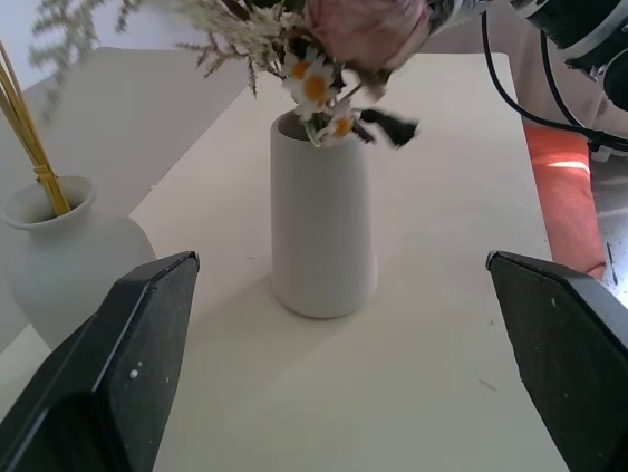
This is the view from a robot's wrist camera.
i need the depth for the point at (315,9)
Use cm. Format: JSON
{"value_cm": 18.4}
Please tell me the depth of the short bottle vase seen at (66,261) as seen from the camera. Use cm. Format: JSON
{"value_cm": 21.9}
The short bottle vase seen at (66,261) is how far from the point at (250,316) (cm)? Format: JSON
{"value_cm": 14.5}
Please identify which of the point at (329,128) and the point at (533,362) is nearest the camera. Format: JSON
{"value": "point at (533,362)"}
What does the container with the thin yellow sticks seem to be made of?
It seems to be made of white ceramic.
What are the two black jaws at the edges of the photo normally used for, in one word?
Gripping
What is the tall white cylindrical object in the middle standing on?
A white tabletop
